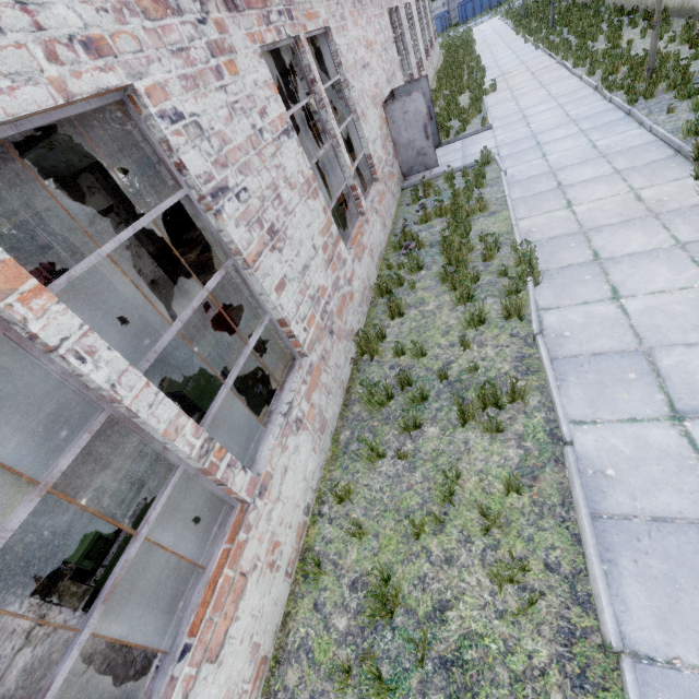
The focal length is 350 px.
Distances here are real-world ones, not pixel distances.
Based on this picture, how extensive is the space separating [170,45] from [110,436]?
6.79m

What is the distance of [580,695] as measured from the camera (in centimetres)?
249

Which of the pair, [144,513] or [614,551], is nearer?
[614,551]

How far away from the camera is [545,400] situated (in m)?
4.18

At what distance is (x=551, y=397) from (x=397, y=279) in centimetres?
377

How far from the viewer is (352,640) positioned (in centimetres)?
322

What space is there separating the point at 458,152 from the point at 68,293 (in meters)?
16.6

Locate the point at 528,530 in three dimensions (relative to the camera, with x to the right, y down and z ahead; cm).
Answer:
(169, 171, 331)

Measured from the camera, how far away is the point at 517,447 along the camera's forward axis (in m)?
3.91

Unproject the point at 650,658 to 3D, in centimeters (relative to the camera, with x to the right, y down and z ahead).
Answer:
(214, 219, 249)

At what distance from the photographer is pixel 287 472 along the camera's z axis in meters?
3.97

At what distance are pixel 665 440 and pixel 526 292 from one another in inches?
113

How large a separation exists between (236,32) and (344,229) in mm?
4456

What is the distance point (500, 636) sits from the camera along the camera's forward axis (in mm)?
2861

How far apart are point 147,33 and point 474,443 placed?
511 centimetres

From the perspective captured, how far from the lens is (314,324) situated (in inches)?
195

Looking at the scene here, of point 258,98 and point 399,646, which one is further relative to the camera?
point 258,98

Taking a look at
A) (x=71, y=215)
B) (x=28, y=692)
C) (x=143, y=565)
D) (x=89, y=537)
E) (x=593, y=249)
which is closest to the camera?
(x=89, y=537)

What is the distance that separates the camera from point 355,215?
7.70 meters

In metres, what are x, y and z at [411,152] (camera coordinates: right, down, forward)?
(1.94, -6.18, 10.96)

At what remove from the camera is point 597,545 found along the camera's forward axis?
293cm

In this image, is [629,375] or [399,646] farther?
[629,375]

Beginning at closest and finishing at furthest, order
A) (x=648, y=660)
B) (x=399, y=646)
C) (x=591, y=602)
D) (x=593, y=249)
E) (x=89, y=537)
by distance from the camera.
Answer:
(x=648, y=660) < (x=591, y=602) < (x=399, y=646) < (x=89, y=537) < (x=593, y=249)
